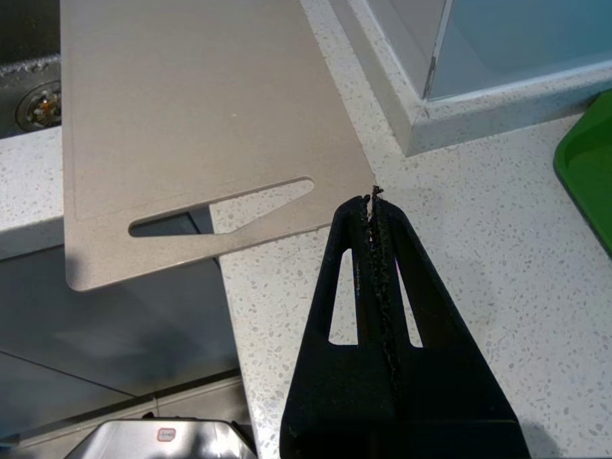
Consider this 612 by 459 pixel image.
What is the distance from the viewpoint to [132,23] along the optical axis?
0.452 meters

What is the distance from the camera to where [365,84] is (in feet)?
1.282

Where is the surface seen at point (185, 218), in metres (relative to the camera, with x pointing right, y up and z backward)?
(-0.096, 0.008, -0.355)

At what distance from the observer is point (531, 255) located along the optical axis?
316 mm

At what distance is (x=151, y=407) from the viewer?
1.057 m

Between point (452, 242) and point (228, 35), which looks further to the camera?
point (228, 35)

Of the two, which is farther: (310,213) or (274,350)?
(310,213)

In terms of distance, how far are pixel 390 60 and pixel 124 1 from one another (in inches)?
12.15

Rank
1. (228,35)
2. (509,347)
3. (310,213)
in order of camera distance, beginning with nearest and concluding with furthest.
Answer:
(509,347) < (310,213) < (228,35)

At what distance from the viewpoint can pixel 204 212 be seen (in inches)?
14.02

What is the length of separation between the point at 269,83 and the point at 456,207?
200 mm

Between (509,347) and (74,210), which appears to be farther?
(74,210)

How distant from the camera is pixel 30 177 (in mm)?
382

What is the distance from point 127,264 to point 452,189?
0.839 feet

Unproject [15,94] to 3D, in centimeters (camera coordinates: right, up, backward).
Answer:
(-47.4, 22.0, -73.3)

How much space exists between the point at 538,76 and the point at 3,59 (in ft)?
2.681

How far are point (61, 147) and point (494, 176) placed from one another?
372mm

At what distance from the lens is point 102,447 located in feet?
2.807

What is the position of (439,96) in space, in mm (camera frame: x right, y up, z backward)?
(101, 101, -327)

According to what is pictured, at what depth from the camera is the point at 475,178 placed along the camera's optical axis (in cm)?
34.7

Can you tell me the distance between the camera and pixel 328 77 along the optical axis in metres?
0.396

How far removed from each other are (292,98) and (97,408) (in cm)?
89.6

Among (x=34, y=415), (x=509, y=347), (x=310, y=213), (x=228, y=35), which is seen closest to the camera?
(x=509, y=347)
